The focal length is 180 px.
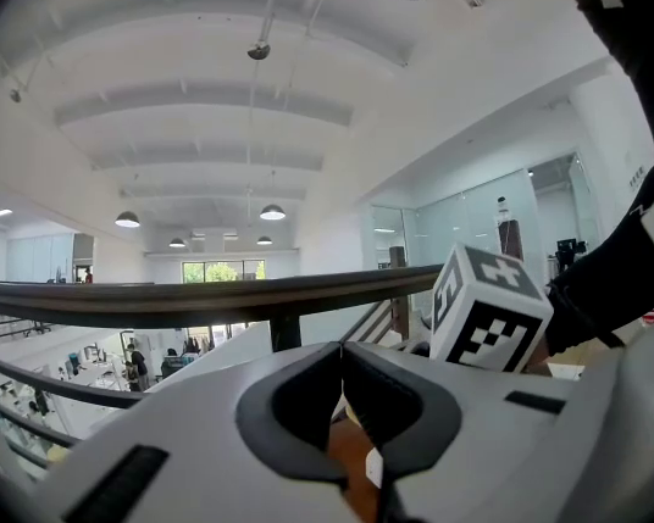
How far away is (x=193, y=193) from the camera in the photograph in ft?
13.036

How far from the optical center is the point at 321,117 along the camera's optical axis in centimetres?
259.1

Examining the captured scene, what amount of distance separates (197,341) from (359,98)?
8844 millimetres

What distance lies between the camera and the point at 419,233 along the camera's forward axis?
12.997ft

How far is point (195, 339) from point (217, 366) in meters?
6.489

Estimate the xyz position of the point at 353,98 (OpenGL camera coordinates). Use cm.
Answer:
(37.8, 260.2, -230.4)

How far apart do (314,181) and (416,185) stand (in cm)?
255.0

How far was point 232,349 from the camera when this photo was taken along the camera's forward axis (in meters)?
1.587

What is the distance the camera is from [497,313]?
0.262 ft

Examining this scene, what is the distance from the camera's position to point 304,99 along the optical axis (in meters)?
2.292

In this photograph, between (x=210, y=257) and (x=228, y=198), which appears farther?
(x=210, y=257)

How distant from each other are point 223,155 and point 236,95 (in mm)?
1429

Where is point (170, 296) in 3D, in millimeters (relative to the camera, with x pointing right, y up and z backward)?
(-271, -63, -267)

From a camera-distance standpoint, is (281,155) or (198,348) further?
(198,348)

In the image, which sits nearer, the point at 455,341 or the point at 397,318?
the point at 455,341

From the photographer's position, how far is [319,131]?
301.4 cm

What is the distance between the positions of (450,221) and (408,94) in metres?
2.512

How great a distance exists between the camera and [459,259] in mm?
116

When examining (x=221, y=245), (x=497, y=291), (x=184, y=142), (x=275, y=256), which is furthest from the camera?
(x=275, y=256)

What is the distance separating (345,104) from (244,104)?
160.3cm

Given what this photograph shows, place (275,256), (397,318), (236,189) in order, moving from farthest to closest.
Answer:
1. (275,256)
2. (236,189)
3. (397,318)

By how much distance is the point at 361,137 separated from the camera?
2557mm

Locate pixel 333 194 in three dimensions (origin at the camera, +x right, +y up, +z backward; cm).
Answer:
(12.8, 137.0, -360.7)
